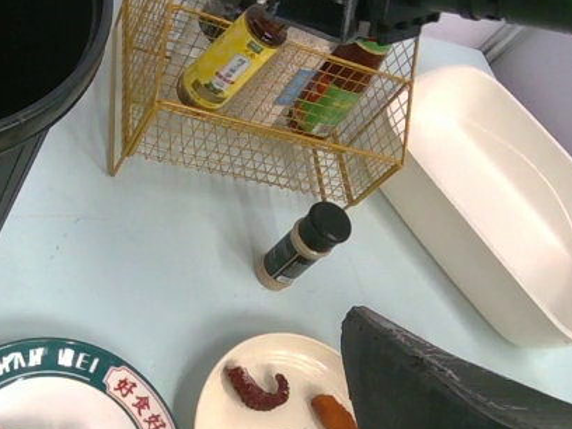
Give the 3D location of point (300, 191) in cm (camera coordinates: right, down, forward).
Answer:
(1.3, -2.5, 68.7)

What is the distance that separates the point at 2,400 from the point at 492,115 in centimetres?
74.0

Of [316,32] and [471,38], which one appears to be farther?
[471,38]

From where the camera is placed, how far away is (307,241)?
0.538 m

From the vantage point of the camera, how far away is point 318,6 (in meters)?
0.405

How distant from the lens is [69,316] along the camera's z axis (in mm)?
464

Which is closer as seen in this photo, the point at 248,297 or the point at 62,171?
the point at 62,171

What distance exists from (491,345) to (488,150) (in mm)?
303

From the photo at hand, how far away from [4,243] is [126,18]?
306 millimetres

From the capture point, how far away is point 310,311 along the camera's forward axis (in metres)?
0.604

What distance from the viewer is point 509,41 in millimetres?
1102

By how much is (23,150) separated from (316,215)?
1.007 feet

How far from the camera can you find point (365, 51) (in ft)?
1.942

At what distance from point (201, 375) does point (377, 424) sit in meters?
0.399

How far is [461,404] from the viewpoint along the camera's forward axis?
0.305 ft

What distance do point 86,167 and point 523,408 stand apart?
1.689 feet

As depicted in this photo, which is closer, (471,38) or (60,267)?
(60,267)

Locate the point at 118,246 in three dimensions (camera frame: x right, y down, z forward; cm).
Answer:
(-15.0, 2.8, 52.4)

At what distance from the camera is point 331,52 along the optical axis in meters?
0.589

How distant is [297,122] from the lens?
0.660 metres

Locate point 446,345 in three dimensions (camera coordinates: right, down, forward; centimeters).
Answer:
(16.8, 14.2, 68.3)

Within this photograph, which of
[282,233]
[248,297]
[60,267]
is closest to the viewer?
[60,267]

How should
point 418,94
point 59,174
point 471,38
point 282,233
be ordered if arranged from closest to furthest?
point 59,174 → point 282,233 → point 418,94 → point 471,38
